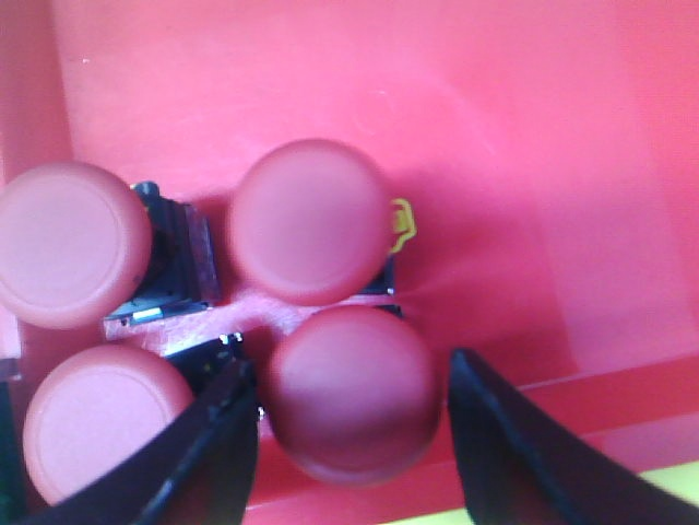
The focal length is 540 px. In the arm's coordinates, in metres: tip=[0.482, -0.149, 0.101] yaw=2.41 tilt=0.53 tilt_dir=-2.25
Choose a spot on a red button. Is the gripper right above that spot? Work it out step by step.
Red button: at (356, 394)
Spot straight below the gripper: (359, 397)
Gap right in the picture ≈ -0.001 m
Gap up in the picture ≈ 0.002 m
Picture right, in the arm's axes = (cos(yaw), sin(yaw)) = (cos(2.41), sin(2.41)) = (-0.744, 0.668)
Picture up, in the arm's axes = (-sin(yaw), cos(yaw)) = (-0.668, -0.744)
Move = gap right · picture right + gap up · picture up = -0.001 · (-0.744, 0.668) + 0.002 · (-0.668, -0.744) = (-0.001, -0.002) m
New position = tip + move = (0.482, -0.149) + (-0.001, -0.002) = (0.481, -0.151) m
Length of the move = √((-0.001)² + (-0.002)²) = 0.002 m
Lined up (within 0.02 m)? 0.002 < 0.02, so yes
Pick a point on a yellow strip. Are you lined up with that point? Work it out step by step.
Yellow strip: at (684, 481)
Spot straight below the gripper: (359, 397)
Gap right in the picture ≈ 0.108 m
Gap up in the picture ≈ -0.037 m
Picture right, in the arm's axes = (cos(yaw), sin(yaw)) = (cos(2.41), sin(2.41)) = (-0.744, 0.668)
Picture up, in the arm's axes = (-sin(yaw), cos(yaw)) = (-0.668, -0.744)
Move = gap right · picture right + gap up · picture up = 0.108 · (-0.744, 0.668) + (-0.037) · (-0.668, -0.744) = (-0.056, 0.100) m
New position = tip + move = (0.482, -0.149) + (-0.056, 0.100) = (0.426, -0.049) m
Length of the move = √((-0.056)² + 0.100²) = 0.115 m
Lined up (within 0.02 m)? 0.115 ≥ 0.02, so no
